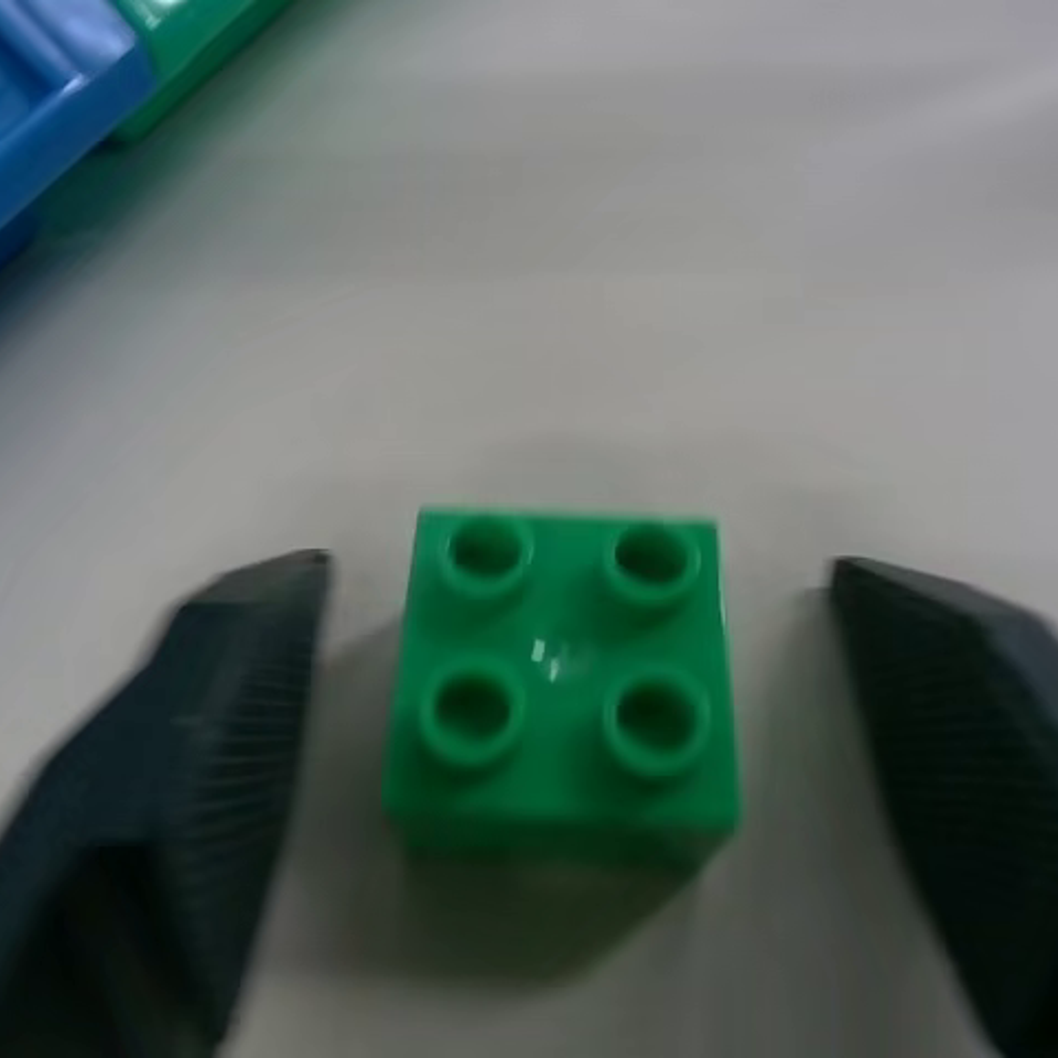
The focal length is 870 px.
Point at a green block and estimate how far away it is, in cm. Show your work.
Position in the image: (563, 682)
Edge pixels: (558, 860), (572, 516)
Span in the image = sqrt((572 - 558)^2 + (860 - 516)^2) = 344 px
Real span: about 3.6 cm
Depth = focal length * real span / span in the image = 870 * 3.6 / 344 = 9.1 cm
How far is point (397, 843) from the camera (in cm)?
9.5
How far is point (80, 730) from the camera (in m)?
0.067
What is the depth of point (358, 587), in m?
0.111
